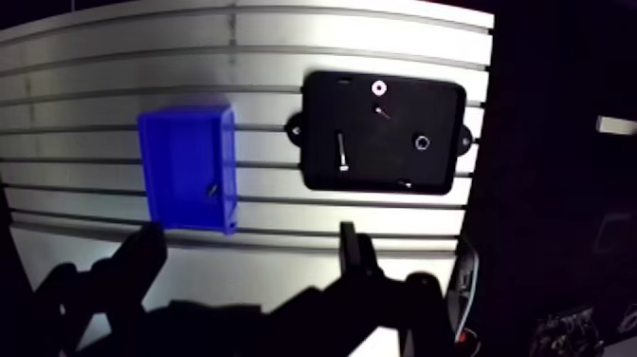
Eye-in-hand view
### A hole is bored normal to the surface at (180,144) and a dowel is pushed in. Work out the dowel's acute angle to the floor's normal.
1 degree

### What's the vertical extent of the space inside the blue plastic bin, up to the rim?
70mm

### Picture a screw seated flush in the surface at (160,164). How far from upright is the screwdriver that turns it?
89 degrees

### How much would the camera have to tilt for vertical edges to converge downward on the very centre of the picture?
21 degrees

